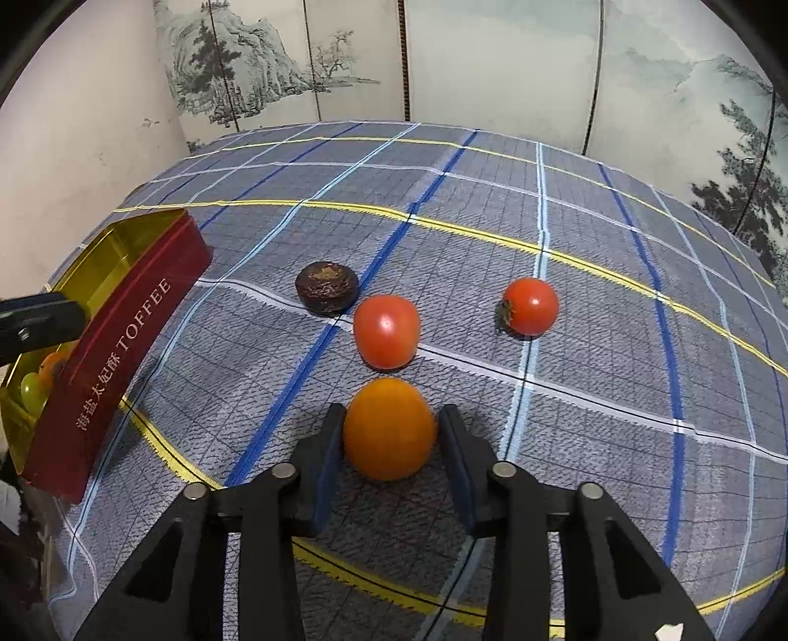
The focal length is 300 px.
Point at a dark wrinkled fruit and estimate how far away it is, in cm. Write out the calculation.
Location: (327, 287)
Endpoints: (294, 283), (358, 294)
Size in the image = √((358 − 294)² + (294 − 283)²) = 65 px
Physical size ≈ 3.6 cm
Depth = focal length × physical size / size in the image = 300 × 3.6 / 65 = 16.6 cm
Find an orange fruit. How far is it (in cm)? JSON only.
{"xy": [389, 428], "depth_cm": 9.5}
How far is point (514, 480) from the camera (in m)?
0.069
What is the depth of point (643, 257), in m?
0.193
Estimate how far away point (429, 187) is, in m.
0.259
